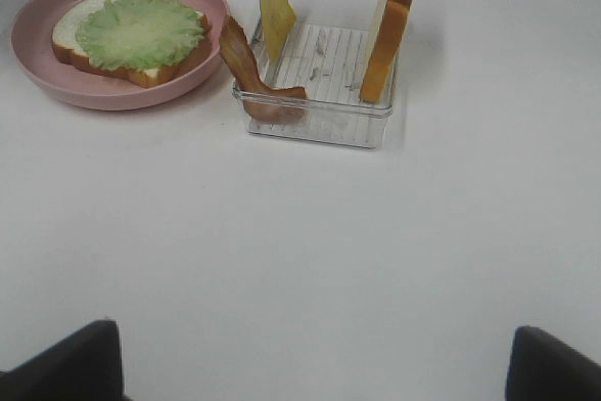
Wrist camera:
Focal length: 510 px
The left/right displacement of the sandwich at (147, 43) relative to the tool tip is 150 mm left.
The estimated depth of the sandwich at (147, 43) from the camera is 475 mm.
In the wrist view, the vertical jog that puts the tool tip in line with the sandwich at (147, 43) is 61 mm up.
